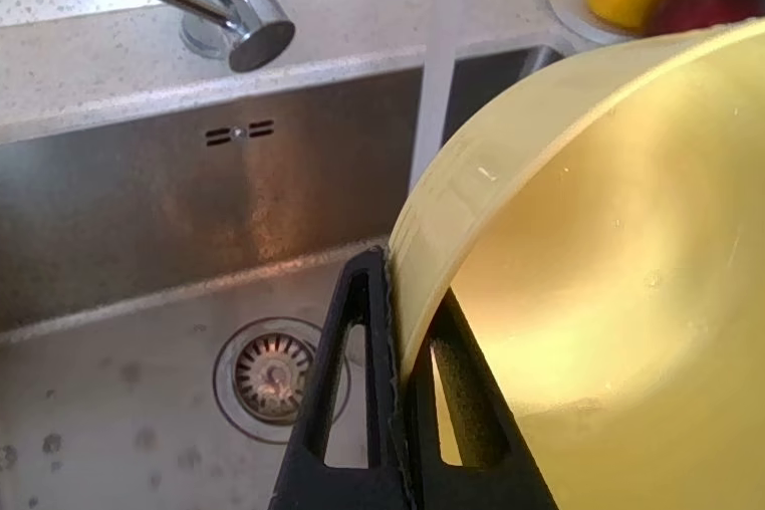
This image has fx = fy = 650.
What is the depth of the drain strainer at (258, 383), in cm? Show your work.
Real span ≈ 10.0 cm
Edge pixels: (244, 432), (277, 318)
Span in pixels = √((277 − 244)² + (432 − 318)²) = 119 px
Depth = focal length × real span ÷ span in pixels = 650 × 10.0 ÷ 119 = 54.6 cm
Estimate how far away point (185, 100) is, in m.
0.41
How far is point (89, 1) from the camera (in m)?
0.43
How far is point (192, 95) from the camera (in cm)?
40.9
